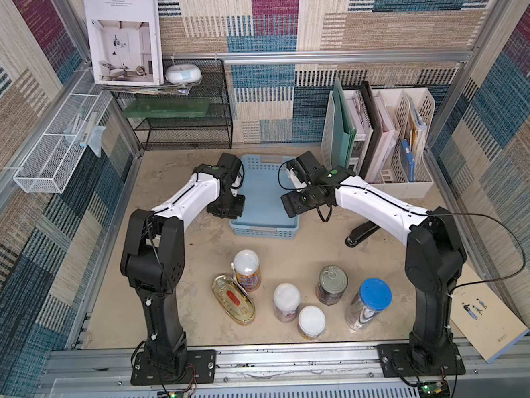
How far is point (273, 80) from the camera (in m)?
1.052
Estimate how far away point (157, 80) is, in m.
0.830
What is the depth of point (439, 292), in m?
0.519
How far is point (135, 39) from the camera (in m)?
0.799
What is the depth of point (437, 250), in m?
0.534
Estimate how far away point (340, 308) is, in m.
0.847
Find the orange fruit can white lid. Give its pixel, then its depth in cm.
(312, 319), 75.9 cm
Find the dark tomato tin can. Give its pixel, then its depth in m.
(333, 281), 0.784 m
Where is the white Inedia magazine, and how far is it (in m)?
(126, 39), 0.794 m
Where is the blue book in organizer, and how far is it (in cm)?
(405, 145), 97.6 cm
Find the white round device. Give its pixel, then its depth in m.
(178, 73), 0.878 m
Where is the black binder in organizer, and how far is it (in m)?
(367, 92), 0.939 m
